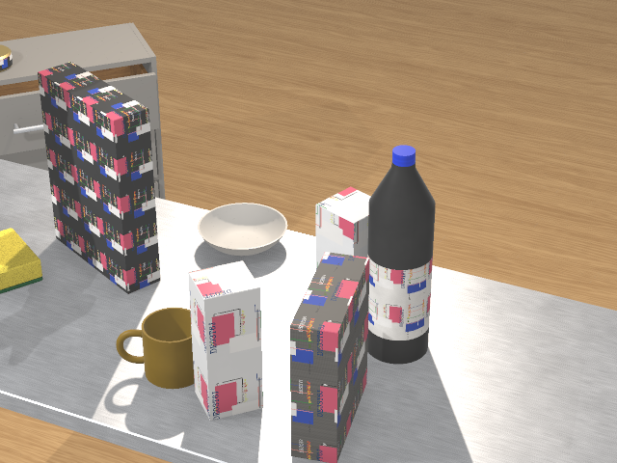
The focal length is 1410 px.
Give the depth of the box located at column 101, row 175 relative to the camera. [metres] Leave out the unit. -> 2.0
The bottle located at column 400, row 262 — depth, in metres? Leave out the unit. -> 1.9
In this picture, how far from the camera is the bowl located at column 242, row 228, in metres? Leave out the unit. -> 2.2
Find the distance between the point at column 210, row 356 and the camera. [metres] Leave out the unit. -> 1.8
Okay, the point at column 465, row 133 versus the point at column 281, row 341: which one's closer to the camera? -> point at column 281, row 341
The point at column 247, row 327 vs the point at column 13, row 236: is the first one nearer the camera? -> Yes.
Estimate the true distance between the box located at column 101, row 175 and the point at column 247, row 327. [metres] Leave out the unit. -> 0.4
From the camera's point of view, is the point at column 108, row 227 more than 1.5 metres away? -> Yes.
